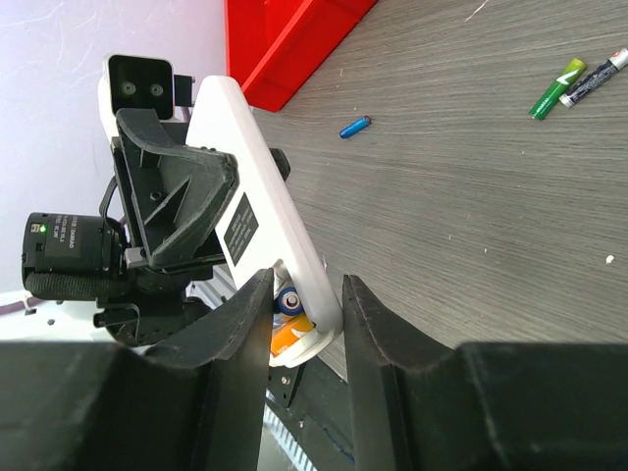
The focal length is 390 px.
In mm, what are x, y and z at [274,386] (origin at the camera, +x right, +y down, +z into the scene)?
(-52, 188, 478)

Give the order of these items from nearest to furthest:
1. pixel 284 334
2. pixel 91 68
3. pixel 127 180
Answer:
pixel 284 334, pixel 127 180, pixel 91 68

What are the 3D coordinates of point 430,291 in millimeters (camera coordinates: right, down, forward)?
(99, 49, 330)

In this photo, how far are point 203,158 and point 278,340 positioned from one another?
0.272 feet

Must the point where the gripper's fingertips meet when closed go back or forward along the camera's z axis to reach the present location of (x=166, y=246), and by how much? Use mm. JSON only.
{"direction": "forward", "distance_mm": 41}

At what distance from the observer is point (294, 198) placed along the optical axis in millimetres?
527

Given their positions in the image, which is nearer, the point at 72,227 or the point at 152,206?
the point at 152,206

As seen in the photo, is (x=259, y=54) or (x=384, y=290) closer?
(x=384, y=290)

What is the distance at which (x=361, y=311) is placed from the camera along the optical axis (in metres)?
0.101

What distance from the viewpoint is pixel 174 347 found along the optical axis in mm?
75

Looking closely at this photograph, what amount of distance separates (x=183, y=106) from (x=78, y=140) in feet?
1.391

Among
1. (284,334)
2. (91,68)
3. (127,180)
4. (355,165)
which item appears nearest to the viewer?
(284,334)

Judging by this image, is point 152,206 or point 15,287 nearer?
point 152,206

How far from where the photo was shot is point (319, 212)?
1.561 ft

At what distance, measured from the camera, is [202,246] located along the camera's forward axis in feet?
0.712

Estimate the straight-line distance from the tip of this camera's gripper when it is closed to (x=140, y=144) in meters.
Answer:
0.126

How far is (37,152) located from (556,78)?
0.667 m

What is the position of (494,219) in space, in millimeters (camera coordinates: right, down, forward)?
(137, -12, 294)

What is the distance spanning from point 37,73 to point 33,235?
436 mm

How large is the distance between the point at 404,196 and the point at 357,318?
0.940ft

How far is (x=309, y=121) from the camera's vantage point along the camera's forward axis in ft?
1.726

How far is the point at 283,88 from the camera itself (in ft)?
1.805

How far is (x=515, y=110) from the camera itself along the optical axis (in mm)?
292

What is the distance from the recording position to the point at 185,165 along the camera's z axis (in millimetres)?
187

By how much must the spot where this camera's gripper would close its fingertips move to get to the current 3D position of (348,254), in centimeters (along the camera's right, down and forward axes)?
(3.9, 0.3, 27.1)

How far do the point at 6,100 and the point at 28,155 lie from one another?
0.078 m

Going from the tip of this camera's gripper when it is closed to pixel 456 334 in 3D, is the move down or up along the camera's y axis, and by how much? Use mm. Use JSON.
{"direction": "down", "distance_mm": 60}
